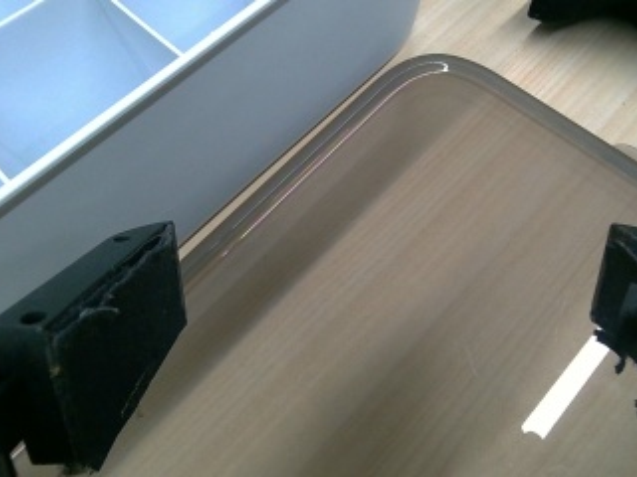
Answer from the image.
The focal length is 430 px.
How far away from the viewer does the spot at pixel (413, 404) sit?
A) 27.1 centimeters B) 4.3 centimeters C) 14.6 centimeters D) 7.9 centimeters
C
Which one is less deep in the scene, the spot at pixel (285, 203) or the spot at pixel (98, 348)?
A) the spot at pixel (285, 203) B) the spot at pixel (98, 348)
B
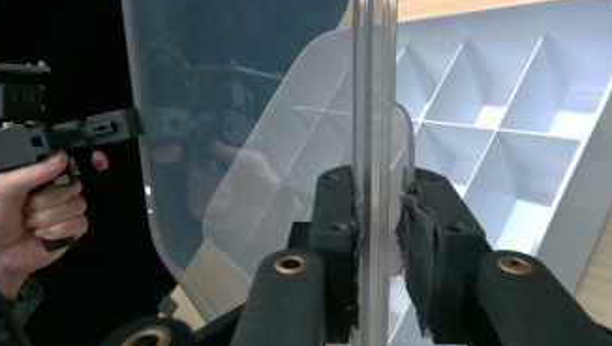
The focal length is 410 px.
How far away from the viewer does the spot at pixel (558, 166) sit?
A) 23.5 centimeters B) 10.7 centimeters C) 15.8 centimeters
A
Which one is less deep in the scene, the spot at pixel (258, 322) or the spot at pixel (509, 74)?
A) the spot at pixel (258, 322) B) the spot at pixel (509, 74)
A
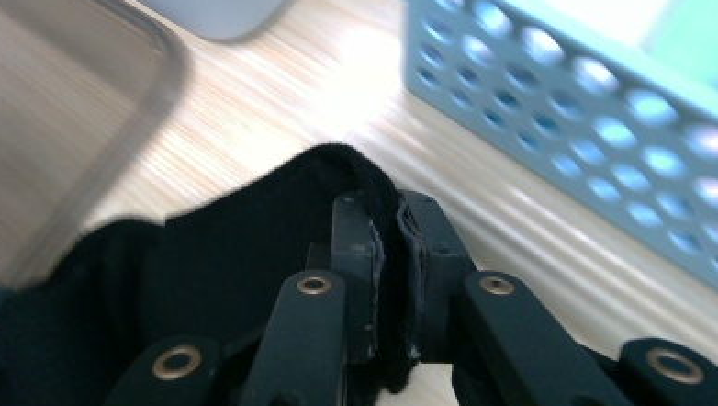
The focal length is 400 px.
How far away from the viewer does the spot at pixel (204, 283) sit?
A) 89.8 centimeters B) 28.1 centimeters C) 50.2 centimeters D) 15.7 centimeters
D
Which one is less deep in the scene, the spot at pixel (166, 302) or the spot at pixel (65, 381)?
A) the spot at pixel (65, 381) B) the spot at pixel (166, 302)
A
